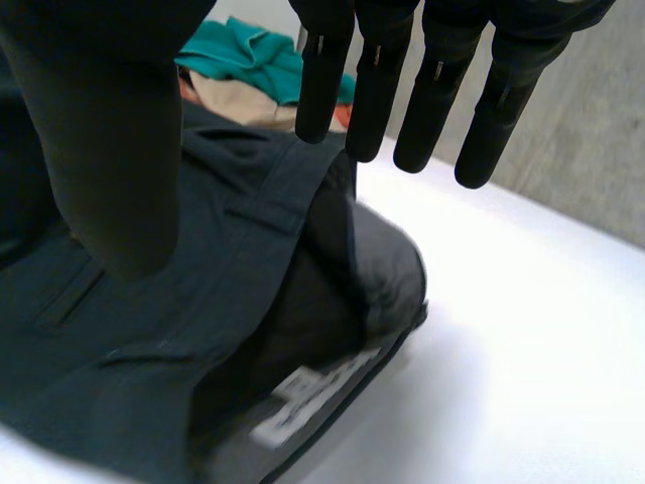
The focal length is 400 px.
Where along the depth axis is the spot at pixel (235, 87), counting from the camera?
57.2 centimetres
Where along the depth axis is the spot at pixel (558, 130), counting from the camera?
60.3 centimetres
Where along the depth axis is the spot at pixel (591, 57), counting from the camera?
55.5 centimetres
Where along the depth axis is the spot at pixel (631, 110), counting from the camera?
53.9 centimetres
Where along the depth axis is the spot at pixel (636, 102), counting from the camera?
53.4 centimetres
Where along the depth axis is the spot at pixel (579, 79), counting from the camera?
57.0 centimetres
